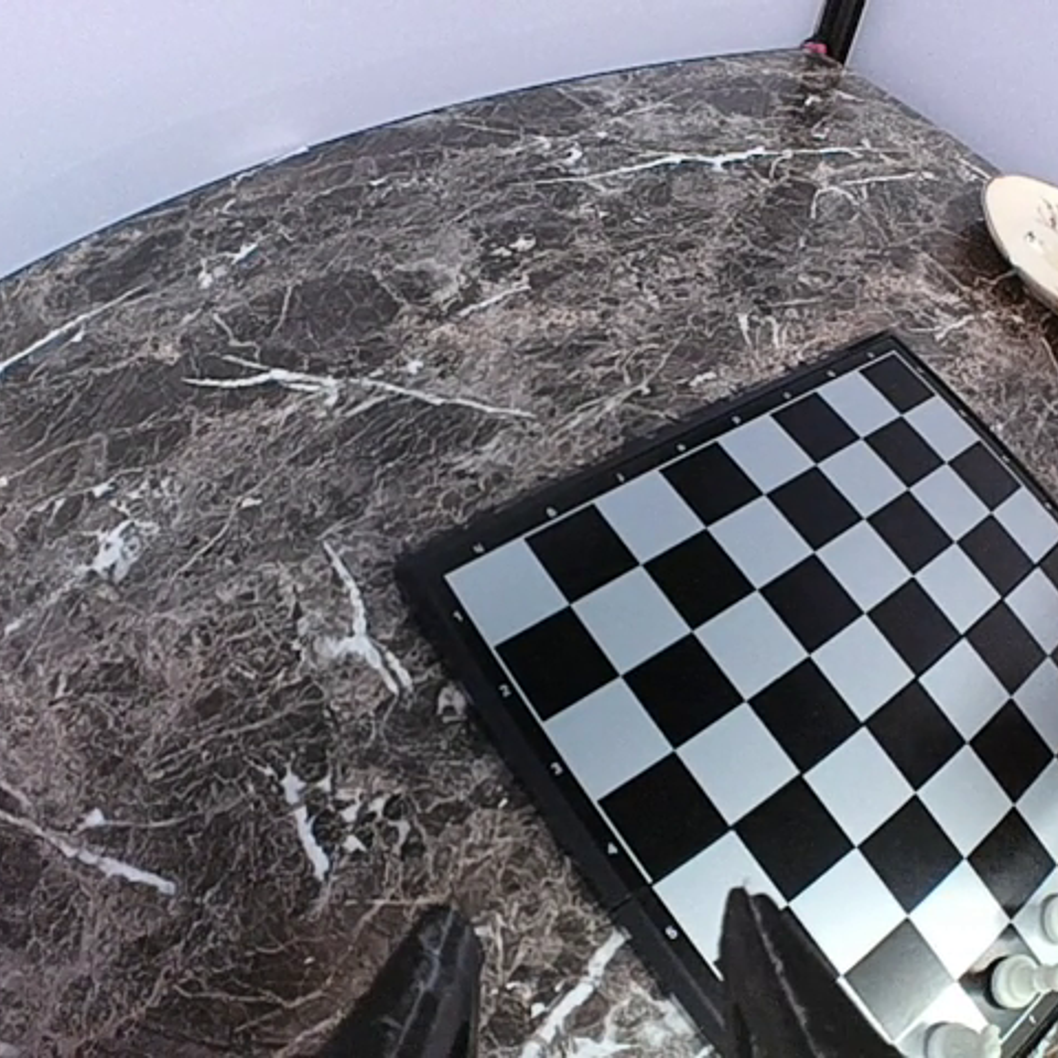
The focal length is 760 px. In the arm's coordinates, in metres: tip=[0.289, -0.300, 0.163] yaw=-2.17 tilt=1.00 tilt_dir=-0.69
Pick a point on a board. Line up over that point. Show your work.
Board: pixel (801, 655)
Spot straight below the gripper: (535, 955)
Gap right in the picture ≈ 0.093 m
Gap up in the picture ≈ 0.103 m
Picture right, in the arm's axes = (cos(yaw), sin(yaw)) = (cos(-2.17), sin(-2.17)) = (-0.564, -0.826)
Picture up, in the arm's axes = (-sin(yaw), cos(yaw)) = (0.826, -0.564)
Move = gap right * picture right + gap up * picture up = 0.093 * (-0.564, -0.826) + 0.103 * (0.826, -0.564) = (0.033, -0.135) m
Goal = tip + move = (0.289, -0.300) + (0.033, -0.135) = (0.322, -0.435) m
Distance to move = sqrt(0.033^2 + (-0.135)^2) = 0.139 m
Lined up already (within 0.02 m)? 0.139 >= 0.02, so no
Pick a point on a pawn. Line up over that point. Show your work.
Pawn: pixel (1021, 981)
Spot straight below the gripper: (535, 955)
Gap right in the picture ≈ 0.161 m
Gap up in the picture ≈ -0.027 m
Picture right, in the arm's axes = (cos(yaw), sin(yaw)) = (cos(-2.17), sin(-2.17)) = (-0.564, -0.826)
Picture up, in the arm's axes = (-sin(yaw), cos(yaw)) = (0.826, -0.564)
Move = gap right * picture right + gap up * picture up = 0.161 * (-0.564, -0.826) + (-0.027) * (0.826, -0.564) = (-0.113, -0.118) m
Goal = tip + move = (0.289, -0.300) + (-0.113, -0.118) = (0.176, -0.418) m
Distance to move = sqrt((-0.113)^2 + (-0.118)^2) = 0.163 m
Lined up already (within 0.02 m)? 0.163 >= 0.02, so no
